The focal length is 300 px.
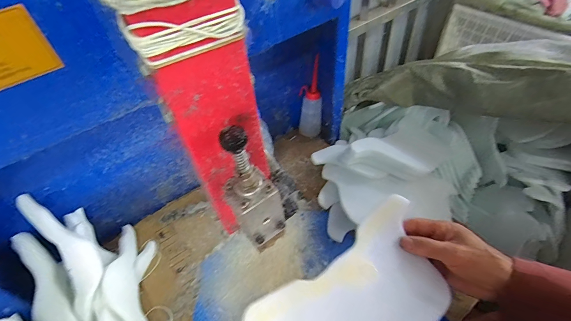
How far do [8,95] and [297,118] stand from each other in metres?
0.548

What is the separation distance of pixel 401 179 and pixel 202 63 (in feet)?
1.574

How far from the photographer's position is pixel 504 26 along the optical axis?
5.536 ft

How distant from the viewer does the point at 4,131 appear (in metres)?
0.284

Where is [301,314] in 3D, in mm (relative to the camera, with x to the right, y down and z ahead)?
(17, 171, 329)

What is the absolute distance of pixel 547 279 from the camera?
33.3cm

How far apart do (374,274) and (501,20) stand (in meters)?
1.975

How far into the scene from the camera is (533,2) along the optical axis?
163.9cm

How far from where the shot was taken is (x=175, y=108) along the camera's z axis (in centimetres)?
18.0

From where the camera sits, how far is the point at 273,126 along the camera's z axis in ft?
2.302

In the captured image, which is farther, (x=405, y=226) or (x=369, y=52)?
(x=369, y=52)

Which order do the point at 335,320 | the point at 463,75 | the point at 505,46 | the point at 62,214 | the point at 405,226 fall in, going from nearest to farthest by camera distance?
the point at 335,320, the point at 405,226, the point at 62,214, the point at 463,75, the point at 505,46

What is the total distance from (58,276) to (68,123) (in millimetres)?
284

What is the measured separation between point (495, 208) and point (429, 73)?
320 millimetres

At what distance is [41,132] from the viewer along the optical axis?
0.304 metres

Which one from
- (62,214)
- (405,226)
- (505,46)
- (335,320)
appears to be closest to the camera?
(335,320)

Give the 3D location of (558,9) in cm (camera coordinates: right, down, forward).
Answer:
(148.8, -82.7, 168.4)

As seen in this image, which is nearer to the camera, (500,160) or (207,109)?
(207,109)

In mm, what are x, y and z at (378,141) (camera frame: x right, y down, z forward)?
(185, -39, 602)

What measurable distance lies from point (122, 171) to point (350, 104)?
525 mm

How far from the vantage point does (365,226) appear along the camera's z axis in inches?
15.98

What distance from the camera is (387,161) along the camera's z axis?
0.571 metres

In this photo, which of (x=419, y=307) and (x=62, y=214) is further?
(x=62, y=214)
